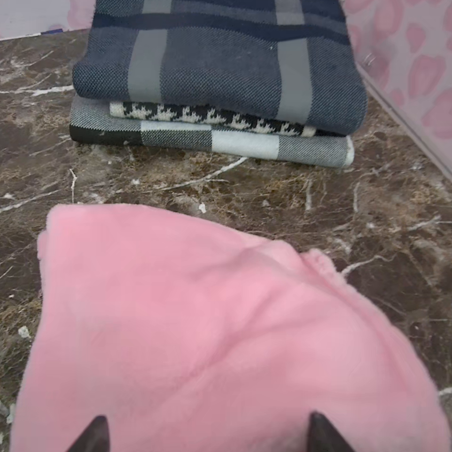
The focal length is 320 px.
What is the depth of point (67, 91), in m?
0.396
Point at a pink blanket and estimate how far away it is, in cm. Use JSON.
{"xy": [206, 333], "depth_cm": 16.9}
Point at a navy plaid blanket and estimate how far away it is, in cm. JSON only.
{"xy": [197, 37], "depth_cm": 33.1}
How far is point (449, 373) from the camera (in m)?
0.267
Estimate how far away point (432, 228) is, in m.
0.341
